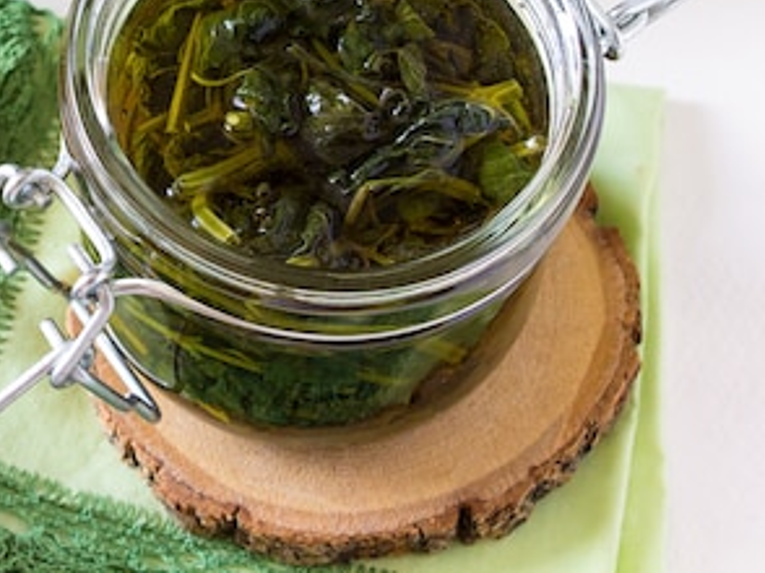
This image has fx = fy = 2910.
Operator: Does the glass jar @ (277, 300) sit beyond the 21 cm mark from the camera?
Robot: yep
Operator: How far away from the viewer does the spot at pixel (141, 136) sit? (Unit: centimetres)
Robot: The spot at pixel (141, 136) sits about 49.0 cm away.
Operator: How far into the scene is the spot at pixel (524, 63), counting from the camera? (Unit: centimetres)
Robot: The camera is 49.3 cm from the spot at pixel (524, 63).
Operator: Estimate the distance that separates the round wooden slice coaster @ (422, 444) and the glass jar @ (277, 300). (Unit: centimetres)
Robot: It's about 7.1 cm.
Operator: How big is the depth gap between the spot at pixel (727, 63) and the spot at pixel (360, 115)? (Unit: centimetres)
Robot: by 9.0 cm
